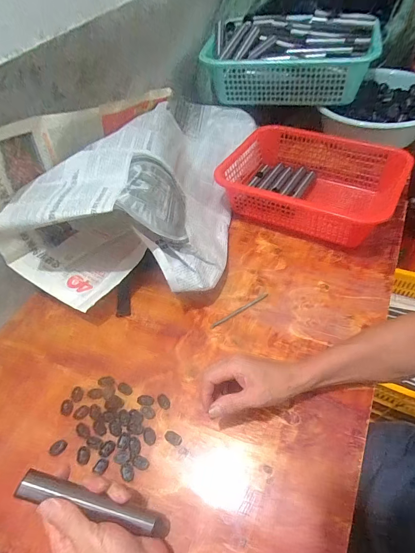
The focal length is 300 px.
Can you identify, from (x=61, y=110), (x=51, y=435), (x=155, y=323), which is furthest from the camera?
(x=61, y=110)

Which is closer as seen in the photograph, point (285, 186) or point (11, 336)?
point (11, 336)

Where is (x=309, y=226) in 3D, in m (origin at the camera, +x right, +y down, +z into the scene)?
(0.201, -0.091, 0.588)

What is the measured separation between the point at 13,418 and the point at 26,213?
286 mm

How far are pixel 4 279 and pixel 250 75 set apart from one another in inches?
24.35

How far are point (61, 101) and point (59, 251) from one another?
0.243 meters

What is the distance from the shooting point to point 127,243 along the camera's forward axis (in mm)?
585

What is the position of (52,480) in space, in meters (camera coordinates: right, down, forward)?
(-0.154, 0.207, 0.296)

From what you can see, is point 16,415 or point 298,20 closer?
point 16,415

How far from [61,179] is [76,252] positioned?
120 mm

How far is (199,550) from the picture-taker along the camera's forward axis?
293 mm

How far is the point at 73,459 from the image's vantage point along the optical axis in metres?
0.376

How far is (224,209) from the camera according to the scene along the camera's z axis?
2.135 ft

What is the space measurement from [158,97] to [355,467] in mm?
794

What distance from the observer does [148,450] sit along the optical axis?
373 mm

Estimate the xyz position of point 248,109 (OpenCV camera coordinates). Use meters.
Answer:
(0.102, -0.377, 0.754)

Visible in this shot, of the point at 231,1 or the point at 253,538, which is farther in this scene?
the point at 231,1

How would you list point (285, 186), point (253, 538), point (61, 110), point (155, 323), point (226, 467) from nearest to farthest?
point (253, 538), point (226, 467), point (155, 323), point (61, 110), point (285, 186)

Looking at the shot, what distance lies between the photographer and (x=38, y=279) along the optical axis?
528 mm

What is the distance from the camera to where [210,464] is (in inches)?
13.82

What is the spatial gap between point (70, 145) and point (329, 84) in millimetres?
528

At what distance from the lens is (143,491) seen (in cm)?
34.1

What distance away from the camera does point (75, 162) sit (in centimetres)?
55.1
